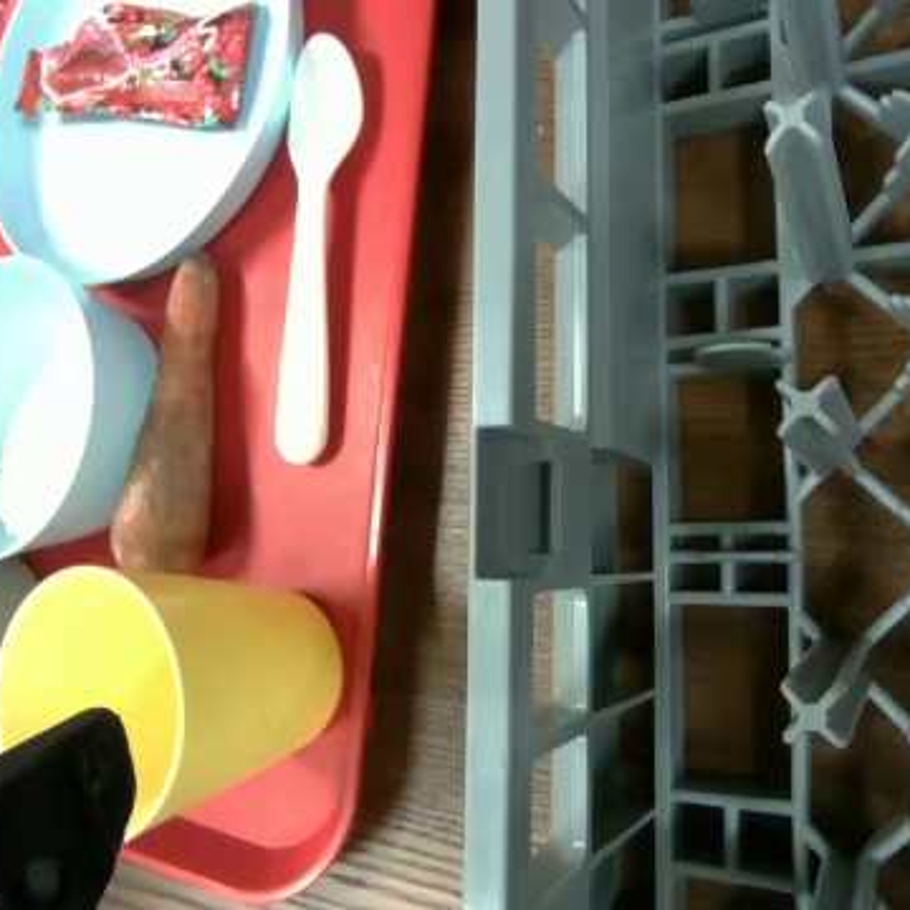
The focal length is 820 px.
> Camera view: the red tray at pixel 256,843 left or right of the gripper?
Confirmed: left.
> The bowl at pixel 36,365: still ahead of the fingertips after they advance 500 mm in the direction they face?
No
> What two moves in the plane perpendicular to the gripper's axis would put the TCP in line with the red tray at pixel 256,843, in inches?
Move 3.8 in left and 7.0 in down.
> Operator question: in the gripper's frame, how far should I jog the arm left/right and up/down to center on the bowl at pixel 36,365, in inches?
Shift 8.3 in left and 1.6 in down.
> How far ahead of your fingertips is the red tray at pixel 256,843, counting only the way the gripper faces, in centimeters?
About 13.6 cm, forward only.
